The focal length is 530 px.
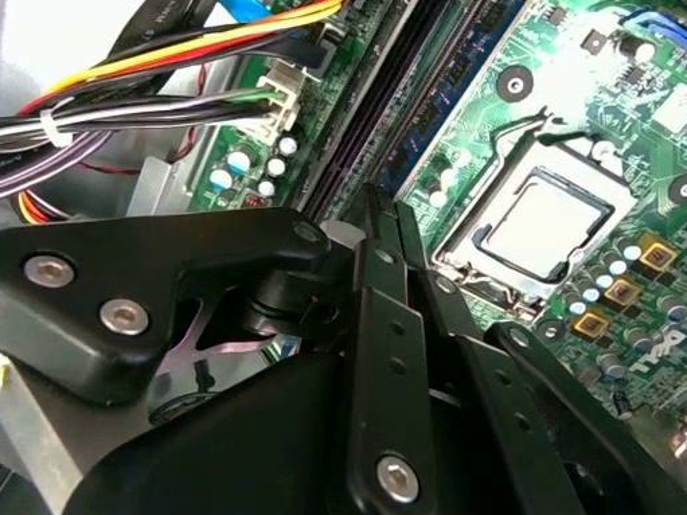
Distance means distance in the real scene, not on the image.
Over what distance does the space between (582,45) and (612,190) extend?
5.1 centimetres

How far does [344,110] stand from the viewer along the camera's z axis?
0.168 metres

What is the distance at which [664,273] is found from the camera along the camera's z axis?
20.7 centimetres

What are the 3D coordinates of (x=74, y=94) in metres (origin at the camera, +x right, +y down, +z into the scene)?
(-0.066, -0.040, 0.130)

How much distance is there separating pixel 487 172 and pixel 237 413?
142mm

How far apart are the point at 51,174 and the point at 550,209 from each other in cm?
16.0

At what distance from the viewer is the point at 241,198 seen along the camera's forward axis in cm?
19.4

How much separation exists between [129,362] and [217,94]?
91 mm

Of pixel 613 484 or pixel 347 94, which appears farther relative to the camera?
pixel 347 94

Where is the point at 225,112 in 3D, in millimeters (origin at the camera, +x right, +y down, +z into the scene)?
(-32, -39, 144)

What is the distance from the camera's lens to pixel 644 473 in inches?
3.70

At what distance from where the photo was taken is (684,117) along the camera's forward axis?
175mm

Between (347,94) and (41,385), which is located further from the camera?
(347,94)

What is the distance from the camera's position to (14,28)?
0.190 meters

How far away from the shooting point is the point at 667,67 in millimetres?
168

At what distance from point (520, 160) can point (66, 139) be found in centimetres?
14.0

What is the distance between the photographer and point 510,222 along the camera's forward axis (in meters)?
0.193

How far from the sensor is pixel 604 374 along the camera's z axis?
0.766ft

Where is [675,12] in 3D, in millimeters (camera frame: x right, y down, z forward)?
(92, -67, 145)

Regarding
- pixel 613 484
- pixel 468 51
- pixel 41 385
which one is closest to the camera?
pixel 41 385

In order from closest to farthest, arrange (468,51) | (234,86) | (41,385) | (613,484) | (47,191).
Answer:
(41,385)
(613,484)
(468,51)
(234,86)
(47,191)

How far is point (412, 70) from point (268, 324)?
0.098 metres
